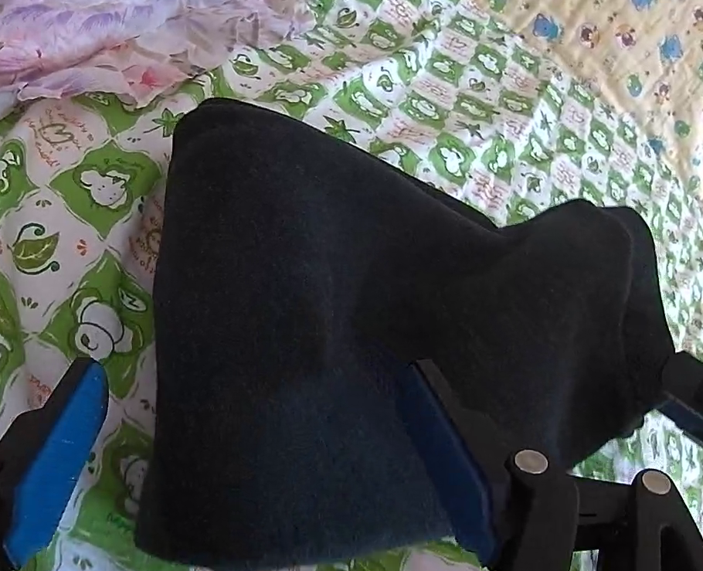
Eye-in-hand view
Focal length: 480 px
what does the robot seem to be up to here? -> folding or picking up clothing
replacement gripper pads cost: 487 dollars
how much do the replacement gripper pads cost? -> 487 dollars
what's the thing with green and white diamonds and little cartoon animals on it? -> a patterned bed sheet
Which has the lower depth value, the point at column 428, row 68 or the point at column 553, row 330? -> the point at column 553, row 330
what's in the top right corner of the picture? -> pale yellow patterned fabric
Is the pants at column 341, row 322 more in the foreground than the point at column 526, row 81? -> yes
